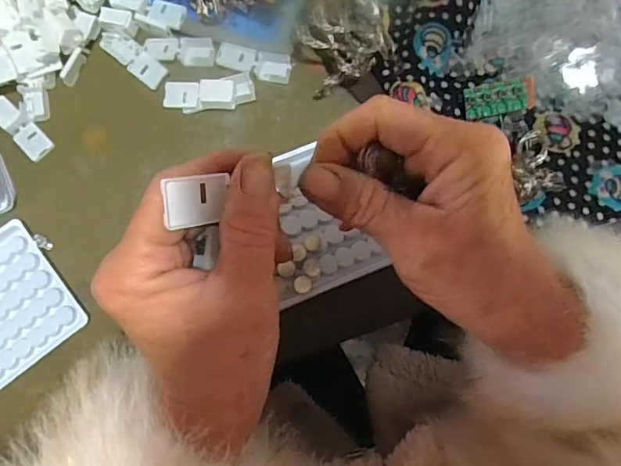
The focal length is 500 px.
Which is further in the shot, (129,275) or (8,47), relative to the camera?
(8,47)

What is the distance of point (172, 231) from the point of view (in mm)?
190

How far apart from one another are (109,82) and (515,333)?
0.335 meters

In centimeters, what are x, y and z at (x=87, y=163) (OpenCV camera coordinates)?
(-16.6, -5.2, 36.9)

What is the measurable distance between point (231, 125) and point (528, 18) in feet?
0.776

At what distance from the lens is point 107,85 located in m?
0.379

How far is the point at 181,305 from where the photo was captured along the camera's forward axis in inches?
7.27

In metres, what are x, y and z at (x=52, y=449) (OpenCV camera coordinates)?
(-0.111, 0.093, 0.213)

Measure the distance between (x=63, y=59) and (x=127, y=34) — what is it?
0.167ft

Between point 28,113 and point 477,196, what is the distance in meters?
0.339

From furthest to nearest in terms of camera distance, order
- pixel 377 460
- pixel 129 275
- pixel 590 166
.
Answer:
1. pixel 590 166
2. pixel 377 460
3. pixel 129 275

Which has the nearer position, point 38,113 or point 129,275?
point 129,275

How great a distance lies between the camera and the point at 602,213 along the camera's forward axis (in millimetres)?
341

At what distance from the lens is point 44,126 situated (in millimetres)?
374

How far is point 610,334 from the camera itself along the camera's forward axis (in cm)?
19.9

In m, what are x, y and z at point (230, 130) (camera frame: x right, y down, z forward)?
(-0.060, -0.077, 0.372)

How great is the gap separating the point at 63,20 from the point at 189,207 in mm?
263

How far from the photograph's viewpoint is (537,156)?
350 mm

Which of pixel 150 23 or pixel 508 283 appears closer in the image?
pixel 508 283

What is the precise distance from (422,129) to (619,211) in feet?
0.742

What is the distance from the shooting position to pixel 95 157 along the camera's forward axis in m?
0.370

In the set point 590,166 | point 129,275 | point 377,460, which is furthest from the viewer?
point 590,166

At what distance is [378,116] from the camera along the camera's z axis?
19.9 centimetres
